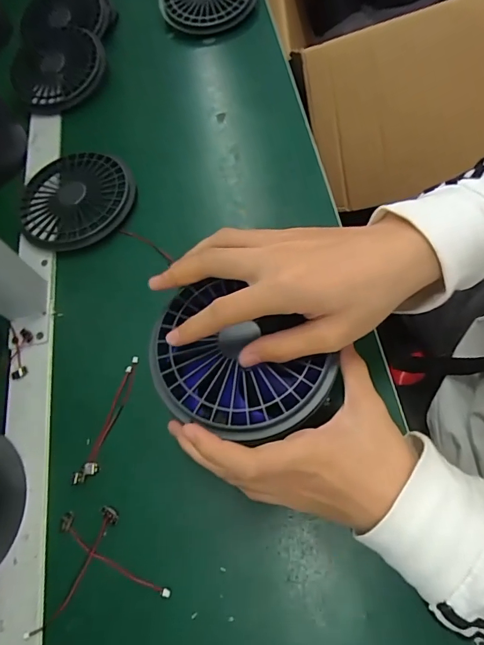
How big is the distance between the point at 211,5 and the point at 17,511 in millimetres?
642

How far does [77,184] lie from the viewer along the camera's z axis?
0.455m

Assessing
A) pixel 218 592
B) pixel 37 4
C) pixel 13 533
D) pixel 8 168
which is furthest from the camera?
pixel 37 4

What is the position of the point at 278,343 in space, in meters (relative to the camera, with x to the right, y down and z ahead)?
(0.024, 0.014, 0.266)

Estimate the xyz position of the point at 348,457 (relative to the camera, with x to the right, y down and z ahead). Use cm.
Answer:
(6.7, 8.5, 25.9)

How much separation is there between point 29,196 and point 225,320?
1.083 ft

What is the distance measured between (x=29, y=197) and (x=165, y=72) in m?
0.256

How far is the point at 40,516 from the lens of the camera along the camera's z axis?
33.0cm

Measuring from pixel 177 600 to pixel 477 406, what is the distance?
12.83 inches

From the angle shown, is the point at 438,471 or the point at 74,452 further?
the point at 74,452

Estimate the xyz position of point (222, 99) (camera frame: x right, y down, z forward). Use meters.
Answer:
(-0.024, -0.275, 0.506)

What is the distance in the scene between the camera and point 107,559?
0.312 m

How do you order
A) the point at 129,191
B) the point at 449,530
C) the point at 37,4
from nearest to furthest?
the point at 449,530 → the point at 129,191 → the point at 37,4

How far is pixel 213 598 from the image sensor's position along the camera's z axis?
0.296 m

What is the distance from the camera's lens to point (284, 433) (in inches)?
10.59

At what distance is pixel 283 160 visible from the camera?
46.6 centimetres

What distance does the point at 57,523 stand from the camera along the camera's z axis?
32.6cm

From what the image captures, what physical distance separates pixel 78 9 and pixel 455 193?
0.587 meters

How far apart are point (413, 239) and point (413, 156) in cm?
47.1

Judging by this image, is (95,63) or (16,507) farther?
(95,63)

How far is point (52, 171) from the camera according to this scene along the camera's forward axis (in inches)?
18.70

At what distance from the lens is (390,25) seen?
52.3 cm

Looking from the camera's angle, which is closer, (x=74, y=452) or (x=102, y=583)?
(x=102, y=583)
